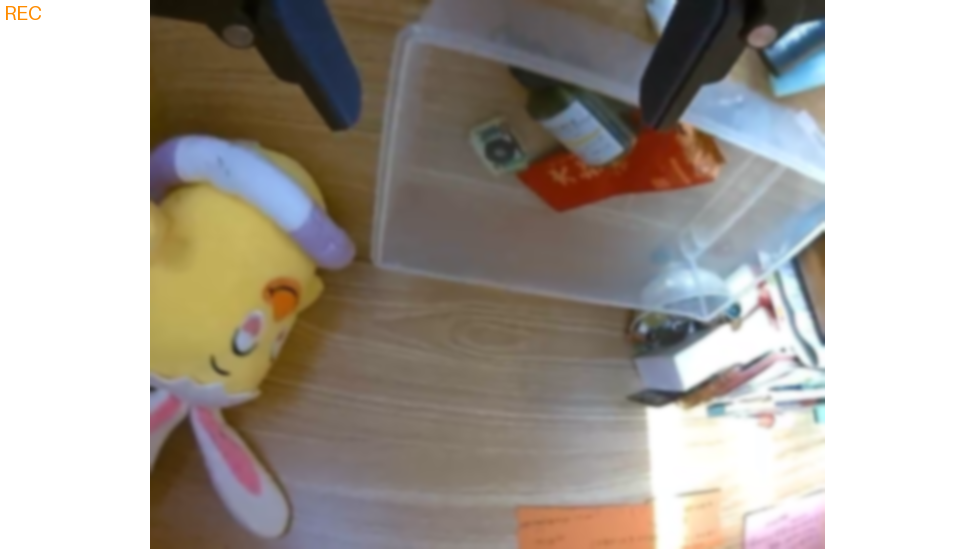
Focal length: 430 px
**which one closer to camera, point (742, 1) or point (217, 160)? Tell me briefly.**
Point (742, 1) is the nearer one.

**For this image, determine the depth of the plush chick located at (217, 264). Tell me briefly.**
8.1 inches or so.

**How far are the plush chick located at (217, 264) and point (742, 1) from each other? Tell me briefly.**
Looks like 9.9 inches.

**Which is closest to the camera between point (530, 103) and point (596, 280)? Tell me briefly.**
That's point (530, 103).

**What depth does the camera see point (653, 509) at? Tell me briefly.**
About 13.0 inches.

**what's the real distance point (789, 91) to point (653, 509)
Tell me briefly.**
Estimated: 14.0 inches.

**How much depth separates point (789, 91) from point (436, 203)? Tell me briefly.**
It's 3.8 inches farther away.

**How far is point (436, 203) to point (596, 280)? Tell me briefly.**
Just about 4.9 inches.

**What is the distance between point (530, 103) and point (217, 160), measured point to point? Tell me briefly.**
Looks like 6.7 inches.

